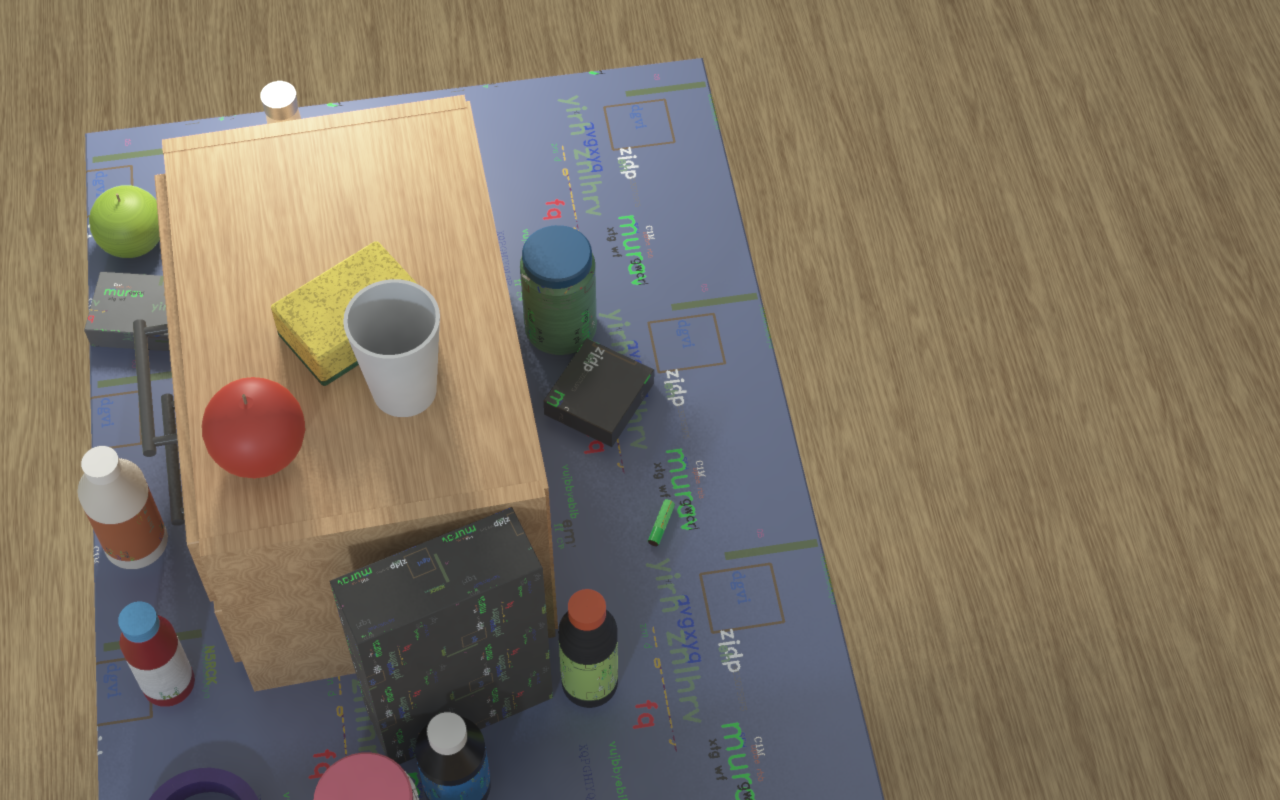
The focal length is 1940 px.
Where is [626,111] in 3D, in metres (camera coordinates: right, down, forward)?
(-0.014, -0.296, 1.992)

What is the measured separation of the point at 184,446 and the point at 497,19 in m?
1.96

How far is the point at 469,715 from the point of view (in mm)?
1597

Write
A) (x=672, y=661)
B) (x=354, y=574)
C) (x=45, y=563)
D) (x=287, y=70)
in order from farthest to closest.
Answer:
(x=287, y=70) → (x=45, y=563) → (x=672, y=661) → (x=354, y=574)

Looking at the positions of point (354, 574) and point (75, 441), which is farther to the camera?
point (75, 441)

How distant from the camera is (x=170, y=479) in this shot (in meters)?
1.68

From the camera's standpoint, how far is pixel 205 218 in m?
1.61

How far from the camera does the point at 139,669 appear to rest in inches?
62.11

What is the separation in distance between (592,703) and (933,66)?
6.300 ft

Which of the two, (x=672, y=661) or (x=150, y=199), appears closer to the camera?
(x=672, y=661)

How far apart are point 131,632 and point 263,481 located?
0.18 meters

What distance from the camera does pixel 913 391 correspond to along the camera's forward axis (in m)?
2.94

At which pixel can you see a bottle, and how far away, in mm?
(453, 759), 1514 mm

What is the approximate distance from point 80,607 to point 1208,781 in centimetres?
157.4

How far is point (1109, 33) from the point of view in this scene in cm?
332.8

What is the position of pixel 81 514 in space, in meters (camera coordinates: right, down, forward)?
(-0.810, 0.166, 2.817)

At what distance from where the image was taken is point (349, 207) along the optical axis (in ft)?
5.29

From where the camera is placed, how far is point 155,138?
6.460 feet
